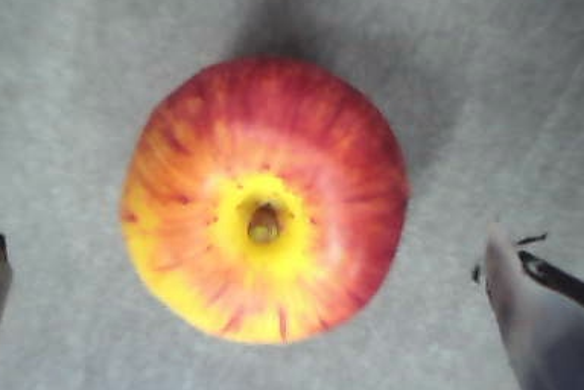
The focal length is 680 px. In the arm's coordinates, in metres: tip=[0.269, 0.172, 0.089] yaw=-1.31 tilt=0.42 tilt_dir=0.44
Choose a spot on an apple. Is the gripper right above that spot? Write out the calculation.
Apple: at (265, 200)
Going straight down, the gripper lands at: (262, 240)
Error right in the picture ≈ 0.002 m
Error up in the picture ≈ 0.010 m
Picture right, in the arm's axes = (cos(yaw), sin(yaw)) = (cos(-1.31), sin(-1.31)) = (0.258, -0.966)
Picture up, in the arm's axes = (-sin(yaw), cos(yaw)) = (0.966, 0.258)
Move = error right × picture right + error up × picture up = 0.002 × (0.258, -0.966) + 0.010 × (0.966, 0.258) = (0.010, 0.001) m
Target = tip + move = (0.269, 0.172) + (0.010, 0.001) = (0.279, 0.173) m
Length of the move = √(0.010² + 0.001²) = 0.010 m
Lined up (within 0.02 m)? 0.010 < 0.02, so yes
